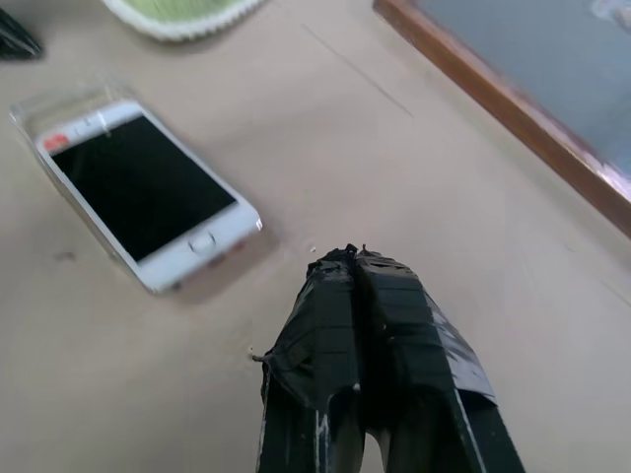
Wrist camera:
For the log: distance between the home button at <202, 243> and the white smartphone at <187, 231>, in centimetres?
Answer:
approximately 0.9 cm
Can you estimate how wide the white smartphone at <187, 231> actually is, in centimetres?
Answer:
approximately 5.7 cm
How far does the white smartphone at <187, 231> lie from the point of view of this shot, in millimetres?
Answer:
approximately 164 mm
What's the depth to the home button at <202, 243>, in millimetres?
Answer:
approximately 161 mm
